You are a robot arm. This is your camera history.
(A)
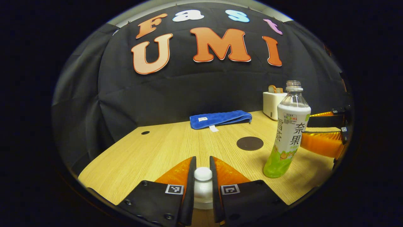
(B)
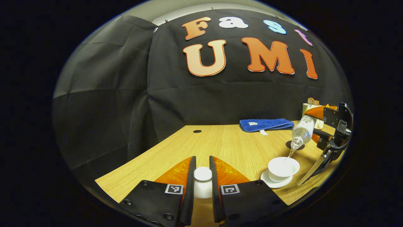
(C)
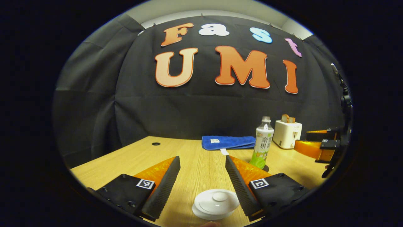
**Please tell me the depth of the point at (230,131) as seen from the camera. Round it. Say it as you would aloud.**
sixty-four centimetres

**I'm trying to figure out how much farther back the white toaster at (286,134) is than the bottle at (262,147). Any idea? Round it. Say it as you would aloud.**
fourteen centimetres

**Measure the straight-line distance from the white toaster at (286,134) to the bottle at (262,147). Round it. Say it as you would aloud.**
thirty-one centimetres

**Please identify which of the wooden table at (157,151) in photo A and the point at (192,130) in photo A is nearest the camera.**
the wooden table at (157,151) in photo A

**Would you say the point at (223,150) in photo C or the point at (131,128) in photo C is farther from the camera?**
the point at (131,128) in photo C

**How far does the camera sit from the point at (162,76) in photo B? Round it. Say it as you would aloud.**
sixty-seven centimetres

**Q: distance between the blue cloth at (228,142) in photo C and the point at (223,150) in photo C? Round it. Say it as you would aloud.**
seven centimetres

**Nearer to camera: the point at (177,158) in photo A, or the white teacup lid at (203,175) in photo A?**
the white teacup lid at (203,175) in photo A

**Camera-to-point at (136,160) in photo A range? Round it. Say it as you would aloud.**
twenty-seven centimetres

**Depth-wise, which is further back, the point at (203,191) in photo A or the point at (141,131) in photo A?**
the point at (141,131) in photo A

